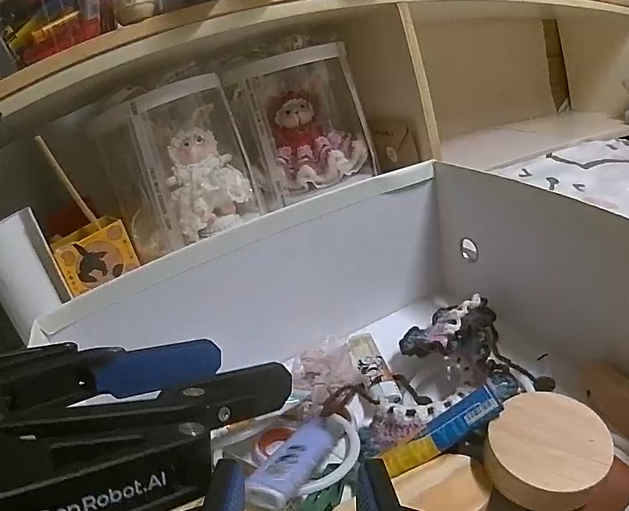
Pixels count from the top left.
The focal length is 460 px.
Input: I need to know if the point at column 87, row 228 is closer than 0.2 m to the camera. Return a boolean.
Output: false
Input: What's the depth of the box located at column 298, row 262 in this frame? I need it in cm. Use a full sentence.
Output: The distance between the lens and the box located at column 298, row 262 is 31.8 cm.
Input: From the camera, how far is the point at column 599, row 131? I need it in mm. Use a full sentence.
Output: The z-distance from the camera to the point at column 599, row 131 is 764 mm.
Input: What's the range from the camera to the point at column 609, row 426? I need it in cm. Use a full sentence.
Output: From where the picture was taken, the point at column 609, row 426 is about 21.6 cm away.
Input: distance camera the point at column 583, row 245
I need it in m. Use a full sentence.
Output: Seen from the camera, the point at column 583, row 245 lies at a depth of 0.245 m.
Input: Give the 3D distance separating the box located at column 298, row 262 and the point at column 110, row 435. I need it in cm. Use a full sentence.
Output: The straight-line distance between the box located at column 298, row 262 and the point at column 110, row 435 is 22.6 cm.
